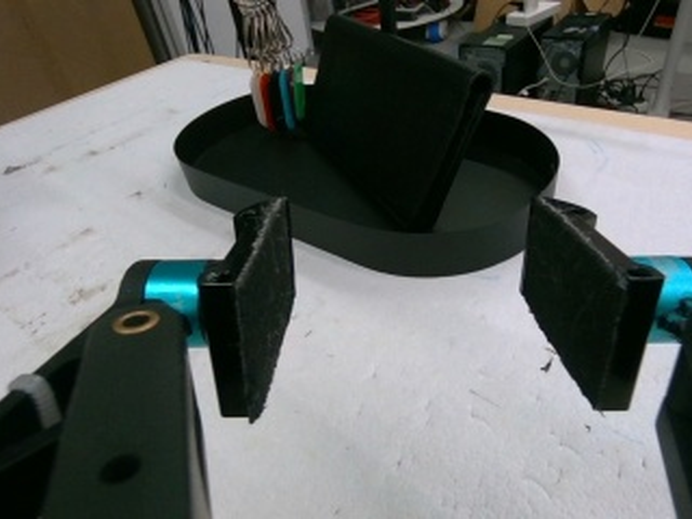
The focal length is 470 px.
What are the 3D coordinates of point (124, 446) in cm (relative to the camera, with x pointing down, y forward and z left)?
(2.1, 5.4, 2.5)

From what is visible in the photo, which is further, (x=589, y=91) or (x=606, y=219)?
(x=589, y=91)

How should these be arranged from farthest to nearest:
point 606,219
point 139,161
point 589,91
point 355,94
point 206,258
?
point 589,91 → point 139,161 → point 355,94 → point 206,258 → point 606,219

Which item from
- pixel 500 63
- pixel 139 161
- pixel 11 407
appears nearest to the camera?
pixel 11 407

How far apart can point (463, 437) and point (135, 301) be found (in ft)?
0.462

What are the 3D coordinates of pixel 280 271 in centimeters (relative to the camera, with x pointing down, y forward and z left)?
(0.3, 10.3, 1.4)

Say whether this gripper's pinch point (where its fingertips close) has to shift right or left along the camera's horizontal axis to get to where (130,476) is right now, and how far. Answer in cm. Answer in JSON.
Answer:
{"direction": "left", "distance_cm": 3.9}

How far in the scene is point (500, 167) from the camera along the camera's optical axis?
0.325m

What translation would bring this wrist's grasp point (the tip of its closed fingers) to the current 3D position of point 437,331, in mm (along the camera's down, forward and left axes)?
(28, 110, -29)

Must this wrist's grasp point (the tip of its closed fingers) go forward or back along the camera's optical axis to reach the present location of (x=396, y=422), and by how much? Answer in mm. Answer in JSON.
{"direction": "forward", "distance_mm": 77}

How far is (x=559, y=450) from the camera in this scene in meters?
0.169

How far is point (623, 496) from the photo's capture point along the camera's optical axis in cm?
15.3

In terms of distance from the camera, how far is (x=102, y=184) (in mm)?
402

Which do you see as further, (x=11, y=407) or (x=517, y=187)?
(x=517, y=187)

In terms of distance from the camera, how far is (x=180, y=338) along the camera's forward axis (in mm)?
71

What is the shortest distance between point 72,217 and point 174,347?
1.150 feet

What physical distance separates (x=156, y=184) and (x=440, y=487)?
321 mm

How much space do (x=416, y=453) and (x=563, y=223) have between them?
0.394 feet

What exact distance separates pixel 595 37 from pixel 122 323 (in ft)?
6.016

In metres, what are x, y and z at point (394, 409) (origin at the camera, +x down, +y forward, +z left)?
(0.062, 0.194, -0.020)

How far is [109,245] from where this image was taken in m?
0.327

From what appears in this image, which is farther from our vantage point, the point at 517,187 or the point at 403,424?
the point at 517,187

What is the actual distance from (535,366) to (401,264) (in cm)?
8.6

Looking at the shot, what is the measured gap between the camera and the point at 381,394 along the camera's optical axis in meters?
0.200

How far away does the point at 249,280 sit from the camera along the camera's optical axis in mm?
84

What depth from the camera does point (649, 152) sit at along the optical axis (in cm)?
31.4

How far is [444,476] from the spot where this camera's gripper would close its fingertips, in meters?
0.095
